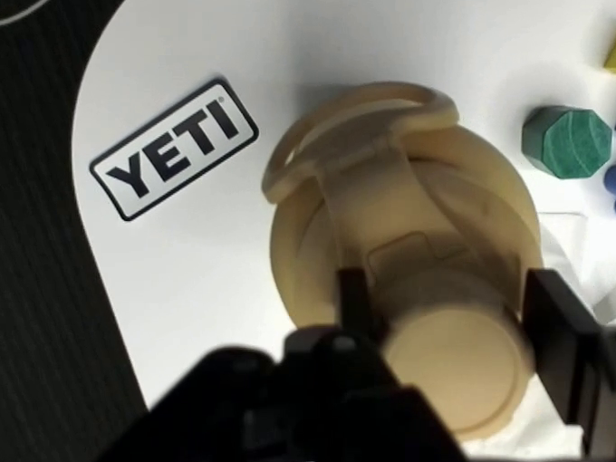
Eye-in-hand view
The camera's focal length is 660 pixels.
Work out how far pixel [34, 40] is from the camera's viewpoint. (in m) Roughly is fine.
1.22
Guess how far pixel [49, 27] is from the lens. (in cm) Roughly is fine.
121
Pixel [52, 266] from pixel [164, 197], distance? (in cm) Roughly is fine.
102
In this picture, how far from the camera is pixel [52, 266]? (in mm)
1345
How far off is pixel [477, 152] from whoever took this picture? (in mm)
201
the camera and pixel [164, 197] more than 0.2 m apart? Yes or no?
Yes.
